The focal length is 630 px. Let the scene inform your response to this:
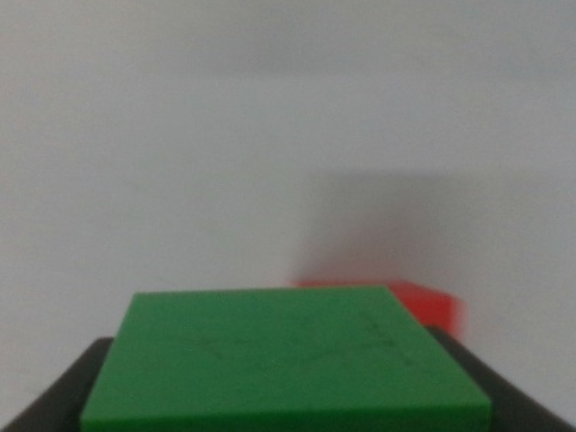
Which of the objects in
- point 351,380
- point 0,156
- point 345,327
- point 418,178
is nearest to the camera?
point 351,380

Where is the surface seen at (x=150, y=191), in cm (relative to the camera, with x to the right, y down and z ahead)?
(-5.4, -1.0, 24.9)

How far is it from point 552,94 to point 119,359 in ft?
0.758

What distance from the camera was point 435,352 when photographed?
4.06 inches

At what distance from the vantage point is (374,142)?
26.0 centimetres

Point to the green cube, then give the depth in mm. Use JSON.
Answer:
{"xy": [283, 378], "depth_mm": 87}

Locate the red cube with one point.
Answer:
[416,302]

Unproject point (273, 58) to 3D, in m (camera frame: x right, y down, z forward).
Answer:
(-0.006, -0.063, 0.255)

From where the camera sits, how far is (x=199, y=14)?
251 mm

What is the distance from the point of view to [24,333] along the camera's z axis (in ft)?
0.799

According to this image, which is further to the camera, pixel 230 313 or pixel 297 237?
pixel 297 237

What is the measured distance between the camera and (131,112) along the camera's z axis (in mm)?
248

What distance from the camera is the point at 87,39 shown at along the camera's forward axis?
0.806ft

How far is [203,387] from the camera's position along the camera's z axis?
83 millimetres

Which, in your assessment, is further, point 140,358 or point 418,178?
point 418,178

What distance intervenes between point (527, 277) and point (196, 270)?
0.136 m

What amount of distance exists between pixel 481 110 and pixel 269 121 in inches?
3.42

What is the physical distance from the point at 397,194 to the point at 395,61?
0.054 metres

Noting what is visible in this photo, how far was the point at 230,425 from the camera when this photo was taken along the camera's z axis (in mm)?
78
